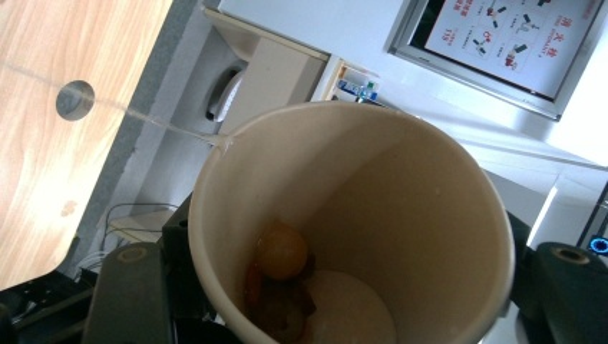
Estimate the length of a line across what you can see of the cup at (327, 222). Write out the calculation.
Actual size ≈ 7.2 cm
Edges: (190, 222), (508, 222)
Apparent size = 508 − 190 = 318 px
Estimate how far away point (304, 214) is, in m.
0.13
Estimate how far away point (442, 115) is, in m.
1.58
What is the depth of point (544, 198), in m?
2.02
